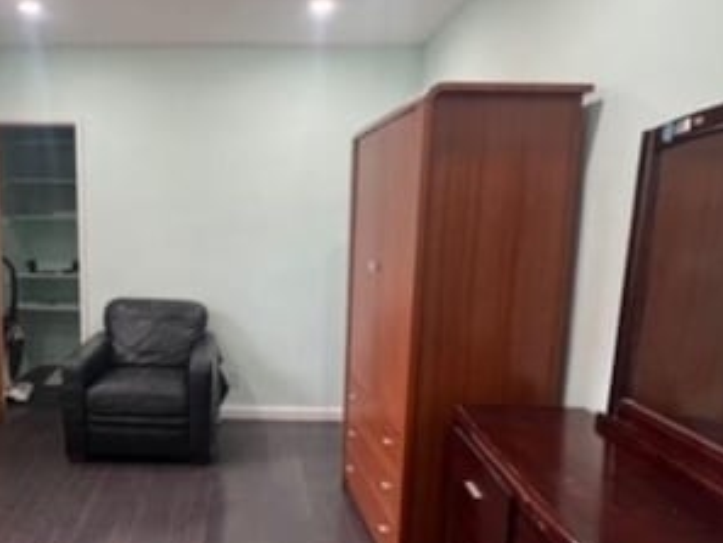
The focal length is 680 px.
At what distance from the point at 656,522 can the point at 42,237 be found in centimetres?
480

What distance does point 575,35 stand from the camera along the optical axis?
8.88 feet

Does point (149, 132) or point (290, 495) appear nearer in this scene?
point (290, 495)

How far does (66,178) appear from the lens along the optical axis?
16.6 ft

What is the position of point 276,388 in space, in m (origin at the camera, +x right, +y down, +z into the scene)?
(-0.62, 0.82, 4.73)

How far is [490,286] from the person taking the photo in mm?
2465

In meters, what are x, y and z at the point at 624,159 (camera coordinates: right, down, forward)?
(0.78, -0.34, 2.35)

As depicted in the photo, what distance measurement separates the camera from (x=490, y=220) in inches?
96.2

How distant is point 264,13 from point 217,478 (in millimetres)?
2545

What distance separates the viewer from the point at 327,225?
4669 millimetres

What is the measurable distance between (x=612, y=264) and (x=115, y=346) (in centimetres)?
304

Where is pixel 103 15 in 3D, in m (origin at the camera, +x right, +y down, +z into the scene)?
(-1.44, -1.42, 3.68)

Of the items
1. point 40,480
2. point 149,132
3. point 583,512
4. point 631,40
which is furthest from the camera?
point 149,132

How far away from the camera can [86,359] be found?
3.67 metres

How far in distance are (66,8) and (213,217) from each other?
158cm

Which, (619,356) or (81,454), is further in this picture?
(81,454)

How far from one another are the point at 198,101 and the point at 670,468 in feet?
11.9

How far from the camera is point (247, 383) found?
4.71m

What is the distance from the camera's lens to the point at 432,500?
2.53 m

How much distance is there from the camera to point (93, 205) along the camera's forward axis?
4.43 meters

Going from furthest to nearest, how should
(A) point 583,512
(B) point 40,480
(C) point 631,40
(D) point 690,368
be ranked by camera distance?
1. (B) point 40,480
2. (C) point 631,40
3. (D) point 690,368
4. (A) point 583,512

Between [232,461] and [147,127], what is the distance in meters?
2.26
